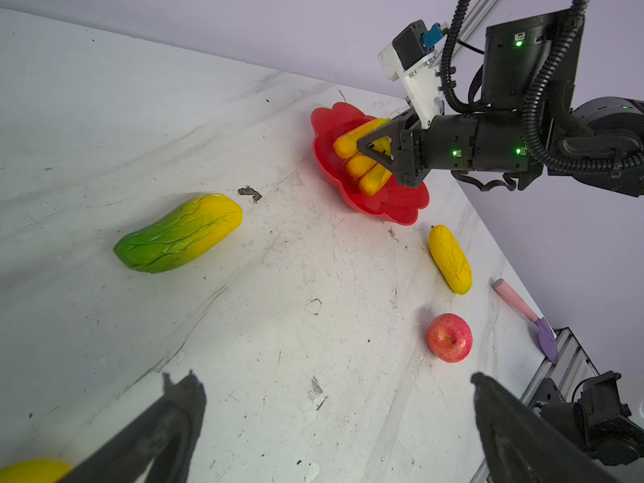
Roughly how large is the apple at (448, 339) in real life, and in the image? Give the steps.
Real size: about 6.0 cm
Opposite edges: (435, 354), (465, 321)
Size in the image = sqrt((465 - 435)^2 + (354 - 321)^2) = 45 px
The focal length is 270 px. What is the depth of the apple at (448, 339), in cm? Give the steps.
Depth = focal length * real size / size in the image = 270 * 6.0 / 45 = 36.0 cm
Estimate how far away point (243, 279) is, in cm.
31.6
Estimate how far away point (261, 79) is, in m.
0.508
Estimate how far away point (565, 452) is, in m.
0.063
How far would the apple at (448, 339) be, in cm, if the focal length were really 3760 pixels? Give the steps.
Depth = focal length * real size / size in the image = 3760 * 6.0 / 45 = 501.3 cm
